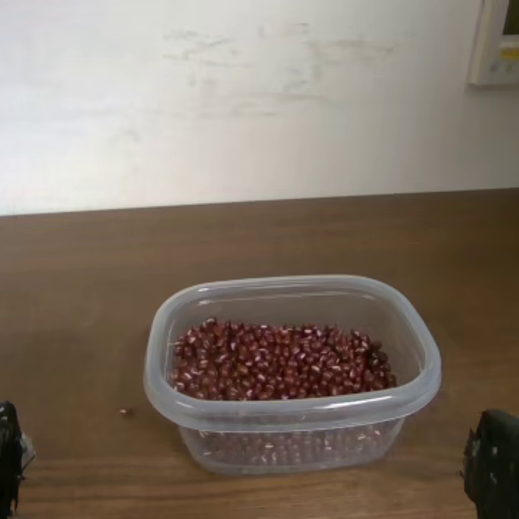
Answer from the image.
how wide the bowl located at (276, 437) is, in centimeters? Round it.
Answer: around 15 centimeters
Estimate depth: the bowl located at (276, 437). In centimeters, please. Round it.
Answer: around 24 centimeters
